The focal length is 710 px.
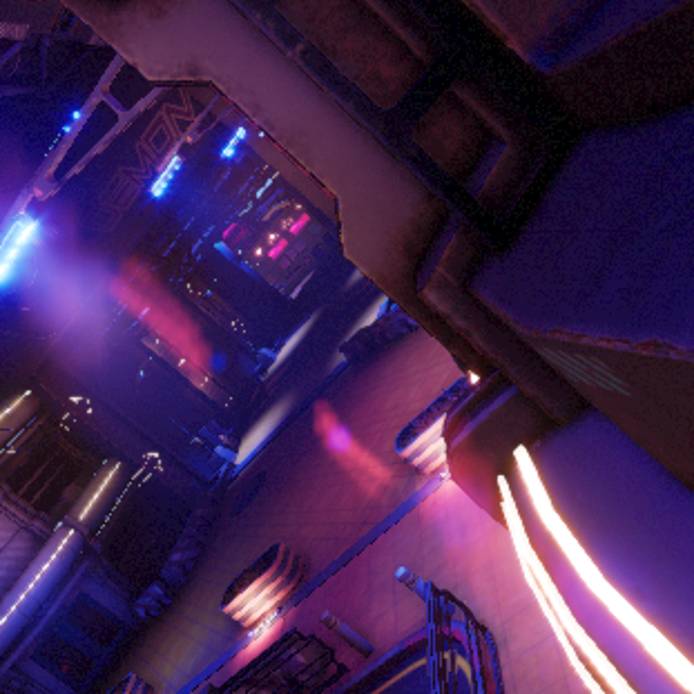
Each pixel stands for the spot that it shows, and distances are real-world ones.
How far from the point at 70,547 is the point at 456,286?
2444cm

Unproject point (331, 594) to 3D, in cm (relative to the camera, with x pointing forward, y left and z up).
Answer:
(1473, 38, -525)

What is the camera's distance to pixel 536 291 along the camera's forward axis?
1.91 m

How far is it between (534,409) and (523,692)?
729cm

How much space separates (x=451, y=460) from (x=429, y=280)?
0.77 metres

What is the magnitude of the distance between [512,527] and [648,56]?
175cm

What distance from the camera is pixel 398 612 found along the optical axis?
12226 mm

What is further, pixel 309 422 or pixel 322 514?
pixel 309 422

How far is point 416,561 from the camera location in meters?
13.0

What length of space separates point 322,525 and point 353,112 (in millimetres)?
16638

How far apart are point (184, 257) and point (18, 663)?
1727 centimetres

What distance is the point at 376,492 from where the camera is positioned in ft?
55.1

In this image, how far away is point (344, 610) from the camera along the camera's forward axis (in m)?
13.8

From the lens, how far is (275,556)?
16548 mm

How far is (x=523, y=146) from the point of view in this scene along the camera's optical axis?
2.45 metres

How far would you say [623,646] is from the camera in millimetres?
1816

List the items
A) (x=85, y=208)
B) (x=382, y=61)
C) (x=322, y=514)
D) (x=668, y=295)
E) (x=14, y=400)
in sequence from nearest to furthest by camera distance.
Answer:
(x=668, y=295) < (x=382, y=61) < (x=322, y=514) < (x=85, y=208) < (x=14, y=400)

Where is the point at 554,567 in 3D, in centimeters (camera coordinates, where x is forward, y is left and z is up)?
(224, -63, -69)

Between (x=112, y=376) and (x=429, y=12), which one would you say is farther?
(x=112, y=376)

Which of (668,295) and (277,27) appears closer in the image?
(668,295)

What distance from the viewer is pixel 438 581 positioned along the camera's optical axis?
471 inches

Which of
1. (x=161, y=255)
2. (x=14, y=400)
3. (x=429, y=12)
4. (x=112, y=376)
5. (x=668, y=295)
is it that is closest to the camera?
(x=668, y=295)

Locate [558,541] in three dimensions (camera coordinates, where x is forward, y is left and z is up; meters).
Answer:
(2.25, -0.64, -0.61)
